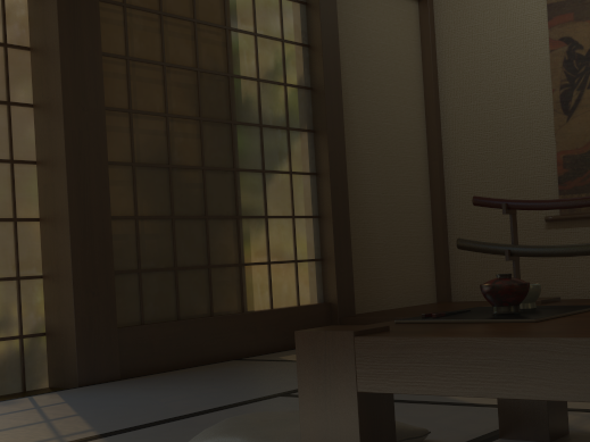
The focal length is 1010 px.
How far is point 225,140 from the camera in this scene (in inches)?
207

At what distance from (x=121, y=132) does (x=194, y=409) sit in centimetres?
171

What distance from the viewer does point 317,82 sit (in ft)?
19.4

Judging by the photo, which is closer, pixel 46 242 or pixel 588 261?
pixel 46 242

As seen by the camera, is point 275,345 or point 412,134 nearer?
point 275,345

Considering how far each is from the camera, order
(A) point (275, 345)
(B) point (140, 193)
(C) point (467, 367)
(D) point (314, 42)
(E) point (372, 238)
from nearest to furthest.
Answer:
(C) point (467, 367) < (B) point (140, 193) < (A) point (275, 345) < (D) point (314, 42) < (E) point (372, 238)

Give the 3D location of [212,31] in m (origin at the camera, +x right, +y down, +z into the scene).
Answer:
(-0.43, -0.98, 5.23)

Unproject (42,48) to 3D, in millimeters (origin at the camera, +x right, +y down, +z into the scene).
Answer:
(-1086, -746, 4279)

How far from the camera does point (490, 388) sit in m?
1.69

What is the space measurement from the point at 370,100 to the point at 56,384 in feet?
9.99

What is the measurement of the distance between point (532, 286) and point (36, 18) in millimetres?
2791

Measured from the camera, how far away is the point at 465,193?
6967 millimetres

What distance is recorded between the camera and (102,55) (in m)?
4.55

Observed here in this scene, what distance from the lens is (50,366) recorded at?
426cm

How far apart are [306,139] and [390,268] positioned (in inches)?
45.3

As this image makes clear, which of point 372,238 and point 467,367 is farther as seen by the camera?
point 372,238

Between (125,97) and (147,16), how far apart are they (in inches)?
17.5

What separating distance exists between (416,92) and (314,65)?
1.26 m

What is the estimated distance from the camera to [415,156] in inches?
272

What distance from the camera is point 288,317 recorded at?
5.52 metres

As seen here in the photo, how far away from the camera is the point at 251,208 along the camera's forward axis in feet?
17.7

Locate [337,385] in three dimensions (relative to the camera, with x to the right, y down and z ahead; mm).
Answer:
(76, 302, 1857)

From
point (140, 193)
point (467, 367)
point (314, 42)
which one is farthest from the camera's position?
point (314, 42)
